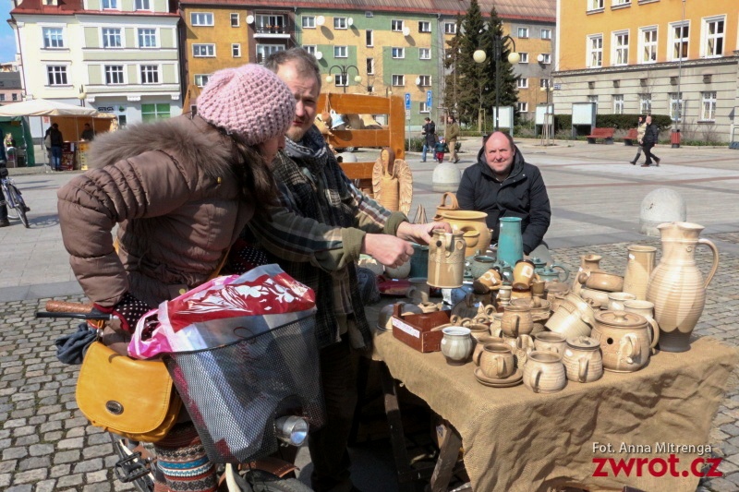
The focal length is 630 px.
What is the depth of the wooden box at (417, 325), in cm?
230.5
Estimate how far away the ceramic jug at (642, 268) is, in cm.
252.0
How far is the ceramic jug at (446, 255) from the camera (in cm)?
233.6
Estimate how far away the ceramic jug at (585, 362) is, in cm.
202.5
